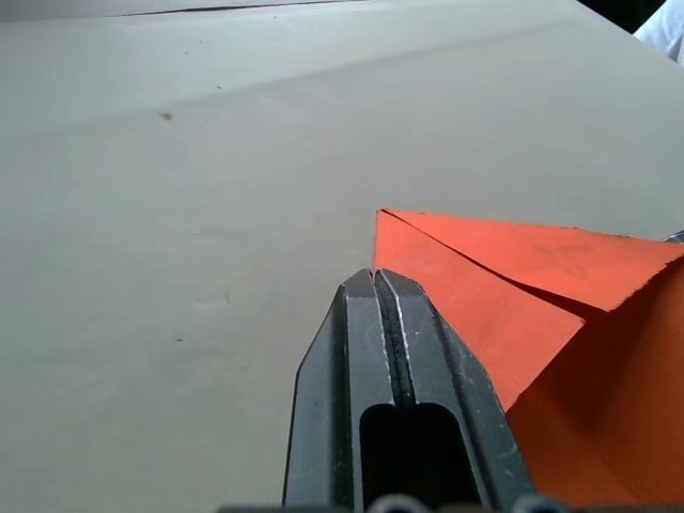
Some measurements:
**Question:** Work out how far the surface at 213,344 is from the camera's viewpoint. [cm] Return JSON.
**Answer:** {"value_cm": 9.9}

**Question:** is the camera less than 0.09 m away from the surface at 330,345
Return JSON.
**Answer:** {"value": true}

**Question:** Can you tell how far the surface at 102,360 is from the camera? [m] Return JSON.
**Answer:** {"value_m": 0.090}

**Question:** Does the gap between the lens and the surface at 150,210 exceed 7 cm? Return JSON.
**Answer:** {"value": true}

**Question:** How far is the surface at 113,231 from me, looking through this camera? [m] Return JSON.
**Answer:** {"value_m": 0.111}

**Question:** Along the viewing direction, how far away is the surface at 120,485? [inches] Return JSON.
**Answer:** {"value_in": 3.0}

